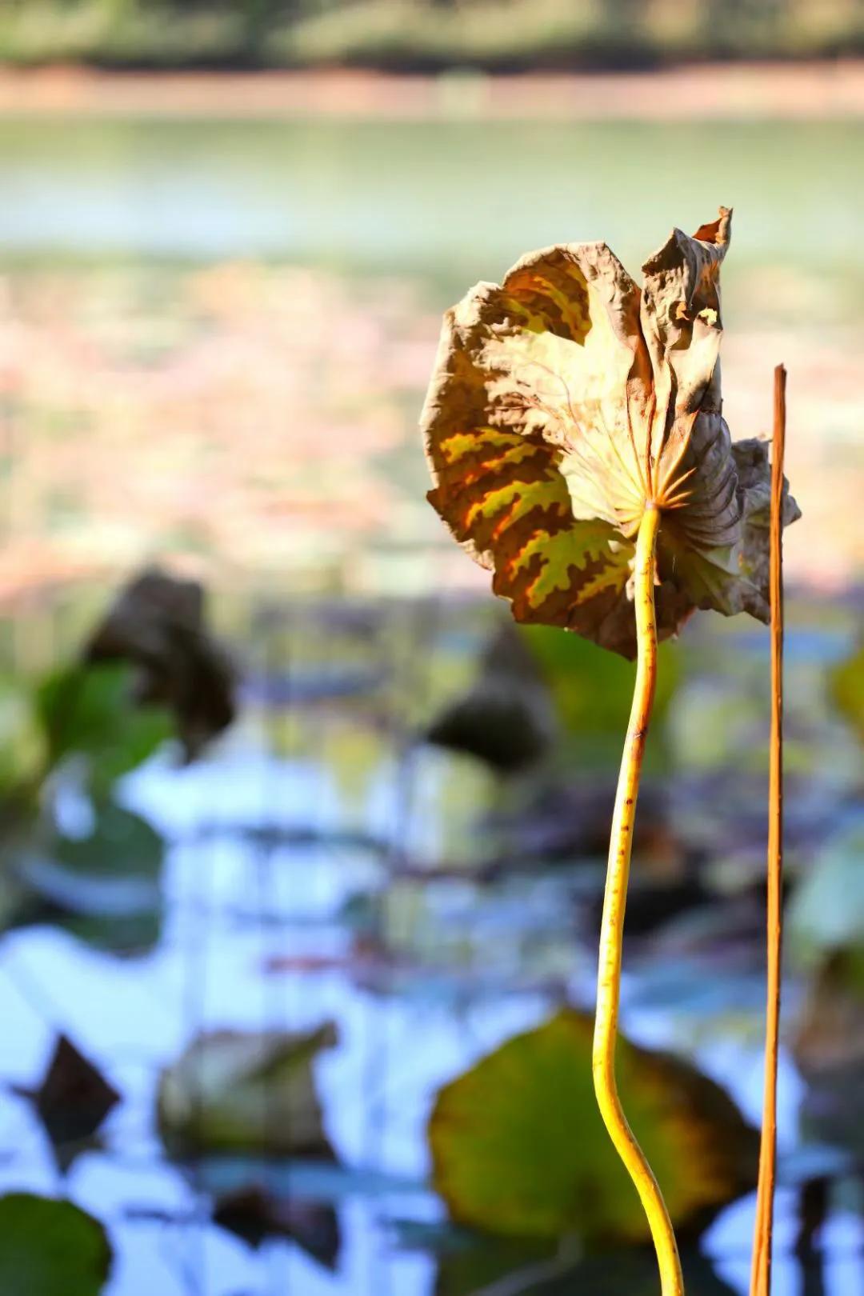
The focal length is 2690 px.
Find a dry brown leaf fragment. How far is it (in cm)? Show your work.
Position in the image: (600, 437)
Edges: (554, 250), (631, 654)
Size in pixels = sqrt((631 - 554)**2 + (654 - 250)**2) = 411 px
Physical size ~ 21.9 cm
Depth = focal length * physical size / size in pixels = 2690 * 21.9 / 411 = 143.3 cm
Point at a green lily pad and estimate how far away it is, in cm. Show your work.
Position in the image: (566, 1147)
Edges: (429, 1134), (755, 1145)
Size in pixels = sqrt((755 - 429)**2 + (1145 - 1134)**2) = 326 px
Physical size ~ 29.1 cm
Depth = focal length * physical size / size in pixels = 2690 * 29.1 / 326 = 240.1 cm
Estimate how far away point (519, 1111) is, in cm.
237.5
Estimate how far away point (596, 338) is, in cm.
141.5
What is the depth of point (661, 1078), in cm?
237.9
